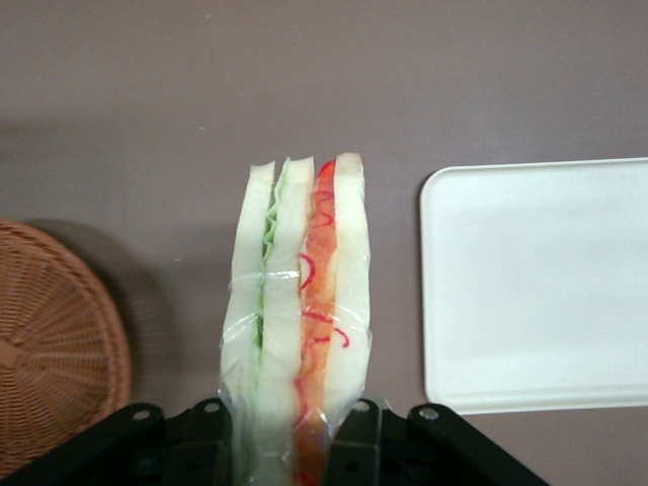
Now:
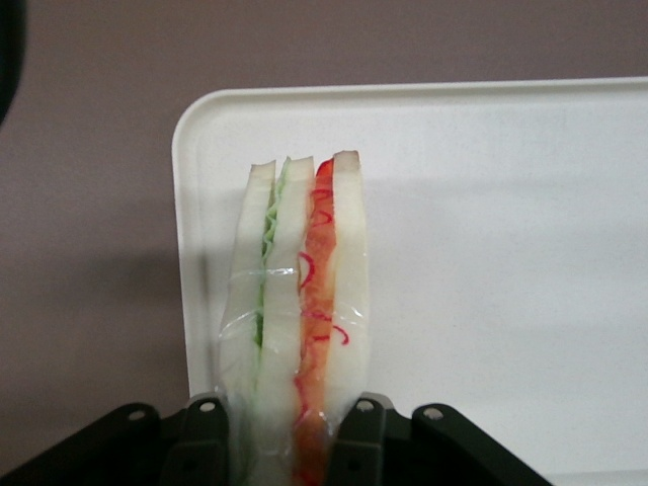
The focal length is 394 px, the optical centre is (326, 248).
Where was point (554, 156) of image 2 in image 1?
[632, 198]
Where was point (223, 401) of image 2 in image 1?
on the gripper
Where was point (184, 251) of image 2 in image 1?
[423, 253]
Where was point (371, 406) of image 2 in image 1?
on the gripper
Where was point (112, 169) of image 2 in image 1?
[380, 207]
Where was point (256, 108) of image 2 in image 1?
[464, 173]
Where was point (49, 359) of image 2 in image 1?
hidden
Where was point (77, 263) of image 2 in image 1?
hidden
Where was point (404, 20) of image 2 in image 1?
[547, 122]
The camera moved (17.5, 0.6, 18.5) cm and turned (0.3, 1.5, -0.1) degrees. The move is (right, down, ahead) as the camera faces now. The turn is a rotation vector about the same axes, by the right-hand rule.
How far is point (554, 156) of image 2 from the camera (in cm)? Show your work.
Same point in image 1: (632, 198)
Lens distortion: small
Without the rotation = (632, 198) rotated by (-0.3, -1.5, 0.1) degrees = (616, 202)
Shift in x = 616 - 554 = 62 px
Pixels from centre = 616 - 326 = 290 px
Depth = (focal length · move right - pixels from centre · move ahead) / shift = (394 · 17.5 - 290 · 18.5) / 62 = (6895 - 5365) / 62 = 1530 / 62 = 24.7 cm
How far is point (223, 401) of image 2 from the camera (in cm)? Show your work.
Same point in image 1: it moves with the camera, so can't triangulate
Depth by eye ≈ 12.2 cm
